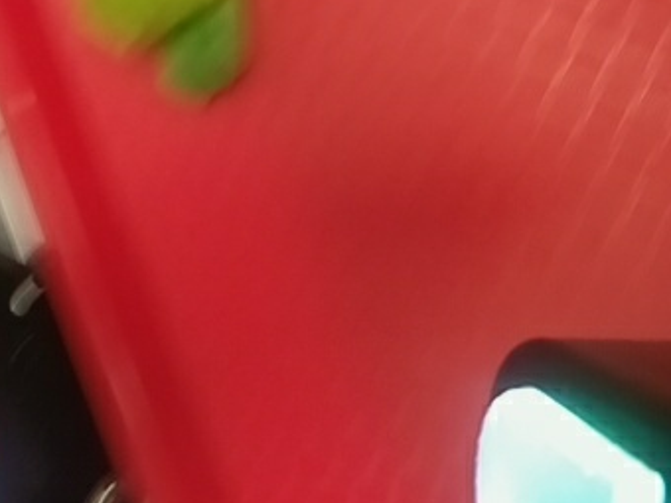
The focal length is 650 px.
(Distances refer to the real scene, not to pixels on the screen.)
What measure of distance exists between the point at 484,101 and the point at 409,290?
54mm

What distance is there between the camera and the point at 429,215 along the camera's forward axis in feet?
0.597

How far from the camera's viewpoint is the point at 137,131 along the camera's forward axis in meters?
0.184

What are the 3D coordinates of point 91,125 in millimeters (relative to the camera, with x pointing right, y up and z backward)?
(-72, 37, -184)

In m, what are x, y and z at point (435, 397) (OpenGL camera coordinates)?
(0.027, -0.040, -0.193)

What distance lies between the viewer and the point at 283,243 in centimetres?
18.8

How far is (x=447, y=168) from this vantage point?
0.178 m

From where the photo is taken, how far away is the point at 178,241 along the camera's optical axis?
19.2 cm

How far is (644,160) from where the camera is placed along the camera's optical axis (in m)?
0.173

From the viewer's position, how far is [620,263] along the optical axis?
0.179m

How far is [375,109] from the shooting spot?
0.176 meters

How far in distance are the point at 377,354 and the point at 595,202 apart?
0.069 meters

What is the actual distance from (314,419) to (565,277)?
80 millimetres

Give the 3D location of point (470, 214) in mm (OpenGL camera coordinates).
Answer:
(35, 10, -181)

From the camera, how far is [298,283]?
19.0 centimetres

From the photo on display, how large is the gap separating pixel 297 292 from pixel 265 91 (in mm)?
58

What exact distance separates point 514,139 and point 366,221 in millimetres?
43

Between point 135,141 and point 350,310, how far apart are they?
0.079m
